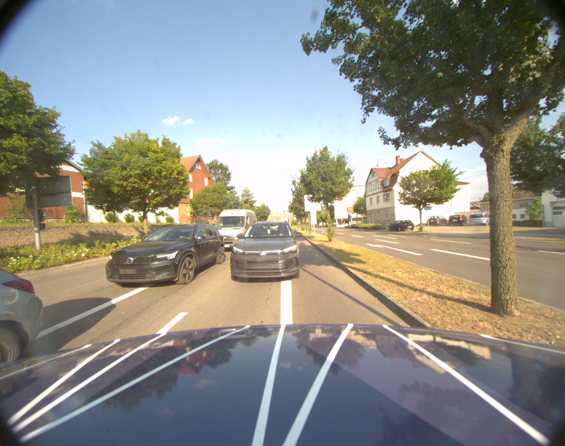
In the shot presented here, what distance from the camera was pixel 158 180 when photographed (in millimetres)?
17159

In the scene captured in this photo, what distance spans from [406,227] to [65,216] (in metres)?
36.7

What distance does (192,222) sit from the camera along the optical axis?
34866mm

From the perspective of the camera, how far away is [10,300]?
2134 millimetres

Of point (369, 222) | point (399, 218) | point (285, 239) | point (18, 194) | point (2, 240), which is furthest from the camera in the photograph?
point (369, 222)

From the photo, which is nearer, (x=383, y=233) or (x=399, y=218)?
(x=383, y=233)

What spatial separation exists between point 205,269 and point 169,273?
2979mm

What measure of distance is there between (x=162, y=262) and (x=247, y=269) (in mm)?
2008

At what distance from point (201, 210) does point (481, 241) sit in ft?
84.7

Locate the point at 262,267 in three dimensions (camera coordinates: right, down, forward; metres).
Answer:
(-0.50, 1.00, 4.63)

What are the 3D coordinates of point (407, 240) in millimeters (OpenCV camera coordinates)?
(9795, 1203, 15717)

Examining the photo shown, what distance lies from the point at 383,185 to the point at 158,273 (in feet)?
127

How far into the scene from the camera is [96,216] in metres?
21.8

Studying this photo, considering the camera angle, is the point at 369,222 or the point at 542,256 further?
the point at 369,222

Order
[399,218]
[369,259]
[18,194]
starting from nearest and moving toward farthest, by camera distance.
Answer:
1. [369,259]
2. [18,194]
3. [399,218]

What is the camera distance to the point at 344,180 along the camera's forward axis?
12370 millimetres

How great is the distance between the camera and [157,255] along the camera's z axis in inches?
187

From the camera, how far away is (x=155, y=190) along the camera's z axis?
15237 millimetres

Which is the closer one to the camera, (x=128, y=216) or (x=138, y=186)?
(x=138, y=186)

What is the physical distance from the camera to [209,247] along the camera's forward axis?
6939mm

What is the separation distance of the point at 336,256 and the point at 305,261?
139cm

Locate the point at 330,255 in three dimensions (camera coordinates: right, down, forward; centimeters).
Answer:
(215, 136, 908)

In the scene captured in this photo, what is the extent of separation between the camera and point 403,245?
12553 mm
